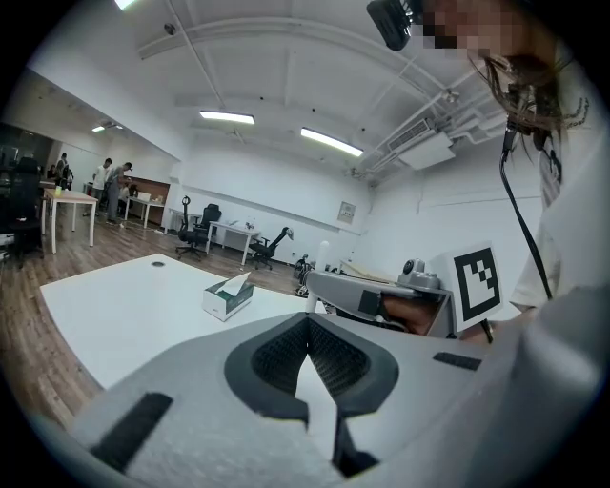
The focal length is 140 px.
(1) Figure out whether the surface at (208,168) or the toothbrush at (323,254) is nearer the camera.
Solution: the toothbrush at (323,254)
(2) The surface at (348,115) is how far from the camera? (Unit: meters)
Solution: 2.05 m
(3) Say the depth of the surface at (290,220). (Unit: meters)
Solution: 3.78 m
(4) Camera-to-surface at (391,213) range? (Unit: meters)
Solution: 2.93 m
(5) Is the surface at (416,253) nearer the camera than the surface at (304,194), or is it the reverse?
Solution: the surface at (416,253)
(6) The surface at (429,318) — depth? (Unit: meters)
Solution: 0.10 m
(7) Measure how far the surface at (208,168) and the toothbrush at (323,254) are from each other. (Unit: meters)
Solution: 4.65 m
